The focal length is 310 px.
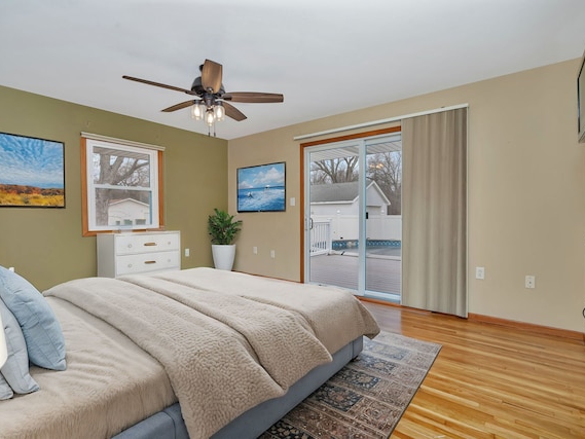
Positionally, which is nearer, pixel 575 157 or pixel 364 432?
pixel 364 432

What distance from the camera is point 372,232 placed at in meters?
3.87

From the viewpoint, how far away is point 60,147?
145 inches

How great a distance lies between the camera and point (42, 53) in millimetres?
2642

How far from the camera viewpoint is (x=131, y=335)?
4.32 feet

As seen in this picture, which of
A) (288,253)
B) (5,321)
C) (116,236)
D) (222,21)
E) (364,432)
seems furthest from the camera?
(288,253)

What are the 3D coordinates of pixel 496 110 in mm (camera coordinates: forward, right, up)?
(2920, 1986, 1061)

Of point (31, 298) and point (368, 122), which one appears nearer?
point (31, 298)

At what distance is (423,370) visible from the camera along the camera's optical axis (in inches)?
80.8

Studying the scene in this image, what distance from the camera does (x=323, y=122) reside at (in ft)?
14.0

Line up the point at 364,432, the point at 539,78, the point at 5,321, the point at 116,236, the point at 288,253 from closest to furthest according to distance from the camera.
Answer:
the point at 5,321
the point at 364,432
the point at 539,78
the point at 116,236
the point at 288,253

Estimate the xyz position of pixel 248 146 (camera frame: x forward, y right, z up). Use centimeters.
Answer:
(524, -74, 124)

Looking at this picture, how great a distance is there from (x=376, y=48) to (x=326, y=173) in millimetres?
2004

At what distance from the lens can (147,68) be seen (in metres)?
2.83

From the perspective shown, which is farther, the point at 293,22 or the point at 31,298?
the point at 293,22

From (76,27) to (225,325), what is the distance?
7.82ft

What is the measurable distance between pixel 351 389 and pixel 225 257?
3605 millimetres

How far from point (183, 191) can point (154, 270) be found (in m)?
1.39

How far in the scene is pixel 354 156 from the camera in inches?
159

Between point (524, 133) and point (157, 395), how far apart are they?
11.2 ft

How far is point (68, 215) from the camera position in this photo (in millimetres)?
3781

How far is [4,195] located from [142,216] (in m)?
1.46

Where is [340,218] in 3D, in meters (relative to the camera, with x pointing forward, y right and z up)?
(4.30, 0.69, 0.01)
